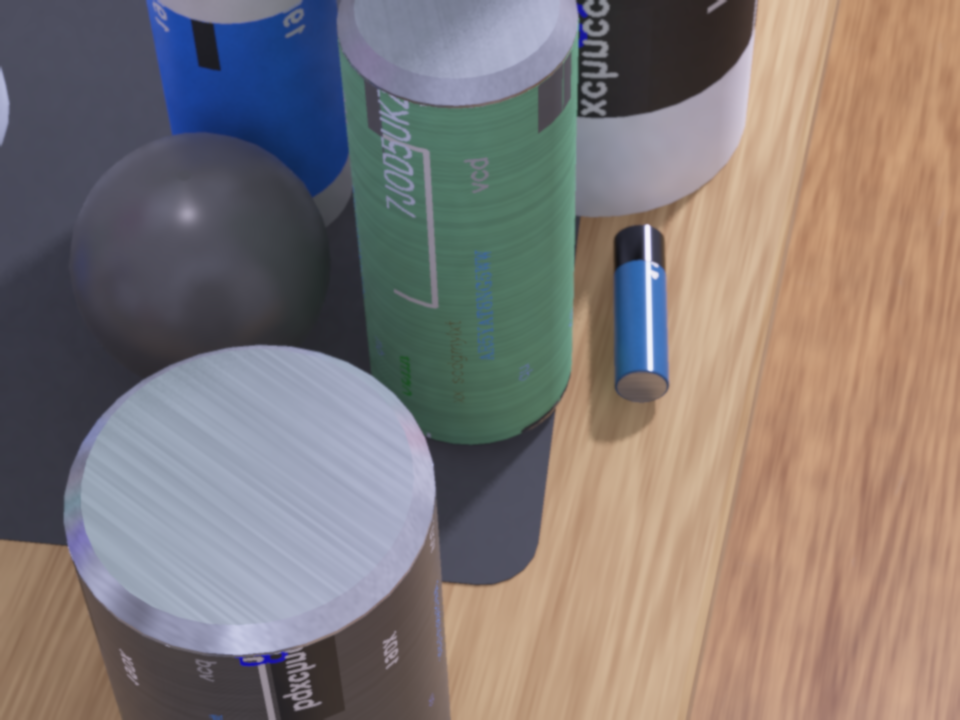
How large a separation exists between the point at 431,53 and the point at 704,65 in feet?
0.437

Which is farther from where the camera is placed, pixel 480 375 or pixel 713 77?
pixel 713 77

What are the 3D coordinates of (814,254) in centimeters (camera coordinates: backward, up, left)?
(-163.2, 7.7, -24.4)

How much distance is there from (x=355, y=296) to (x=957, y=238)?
3.603ft

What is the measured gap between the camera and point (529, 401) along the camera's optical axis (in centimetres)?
56.8

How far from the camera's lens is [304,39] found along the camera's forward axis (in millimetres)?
569

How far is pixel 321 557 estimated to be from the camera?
0.432 meters

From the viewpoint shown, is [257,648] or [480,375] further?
[480,375]

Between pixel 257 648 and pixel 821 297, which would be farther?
pixel 821 297

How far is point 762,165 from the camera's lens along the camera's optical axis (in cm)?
63.8

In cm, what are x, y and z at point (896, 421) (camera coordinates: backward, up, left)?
(-154.0, -4.2, -28.7)

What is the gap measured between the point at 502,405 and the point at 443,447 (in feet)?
0.083

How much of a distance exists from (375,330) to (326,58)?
0.250 ft

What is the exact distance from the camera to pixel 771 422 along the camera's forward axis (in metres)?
1.541

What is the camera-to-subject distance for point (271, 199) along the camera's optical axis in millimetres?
554

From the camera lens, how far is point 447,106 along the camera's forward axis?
476 millimetres

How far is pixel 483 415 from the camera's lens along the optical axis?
1.854 ft
